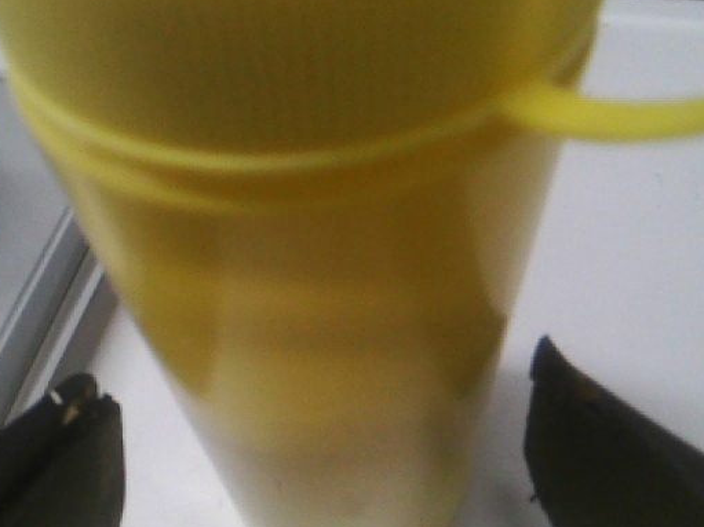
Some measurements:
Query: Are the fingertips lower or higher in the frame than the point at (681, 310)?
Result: The fingertips are lower in the frame.
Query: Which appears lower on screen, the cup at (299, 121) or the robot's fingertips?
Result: The robot's fingertips are lower in the image.
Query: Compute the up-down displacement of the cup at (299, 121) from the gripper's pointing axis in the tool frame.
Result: Jog 2.3 in up.
